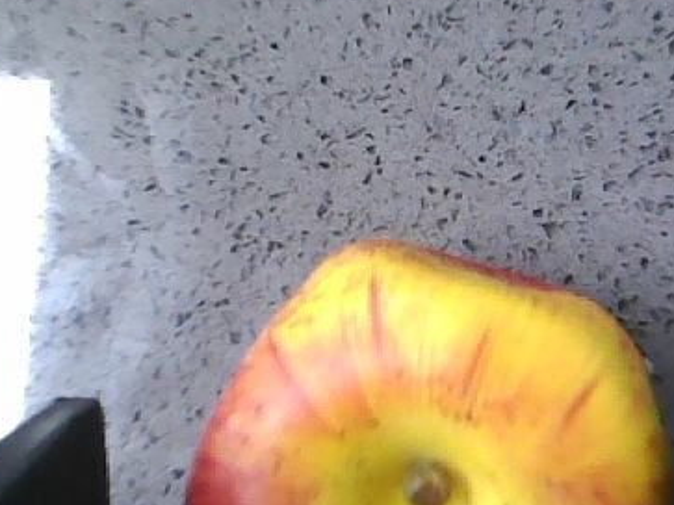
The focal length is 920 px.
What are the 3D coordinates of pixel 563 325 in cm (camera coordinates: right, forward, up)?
(2.9, 11.7, -1.0)

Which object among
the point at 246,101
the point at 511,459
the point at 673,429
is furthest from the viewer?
the point at 246,101

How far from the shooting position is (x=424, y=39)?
0.192 metres

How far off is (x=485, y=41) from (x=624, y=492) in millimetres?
108

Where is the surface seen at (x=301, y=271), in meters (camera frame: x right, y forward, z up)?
(-0.007, 0.189, -0.004)

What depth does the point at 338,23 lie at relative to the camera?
0.195m

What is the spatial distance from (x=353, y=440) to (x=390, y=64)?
0.322 feet

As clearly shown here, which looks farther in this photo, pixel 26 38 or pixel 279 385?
pixel 26 38

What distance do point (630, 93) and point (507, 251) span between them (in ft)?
0.136

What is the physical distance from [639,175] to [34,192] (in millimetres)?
125

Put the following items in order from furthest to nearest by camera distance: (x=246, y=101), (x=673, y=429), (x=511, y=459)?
(x=246, y=101) > (x=673, y=429) > (x=511, y=459)

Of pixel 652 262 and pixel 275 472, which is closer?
pixel 275 472

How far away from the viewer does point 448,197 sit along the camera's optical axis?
0.612 feet

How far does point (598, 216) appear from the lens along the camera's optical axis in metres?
0.182

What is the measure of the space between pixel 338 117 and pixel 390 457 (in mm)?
92

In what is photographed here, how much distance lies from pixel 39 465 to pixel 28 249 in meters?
0.105

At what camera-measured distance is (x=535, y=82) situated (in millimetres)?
187

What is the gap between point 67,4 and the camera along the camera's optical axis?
0.203m

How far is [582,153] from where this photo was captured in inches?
7.25

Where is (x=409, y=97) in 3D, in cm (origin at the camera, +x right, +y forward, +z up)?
(1.5, 19.0, 3.2)

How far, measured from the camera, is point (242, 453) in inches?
4.75

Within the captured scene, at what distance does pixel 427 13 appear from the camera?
0.192 meters

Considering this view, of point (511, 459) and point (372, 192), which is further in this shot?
point (372, 192)
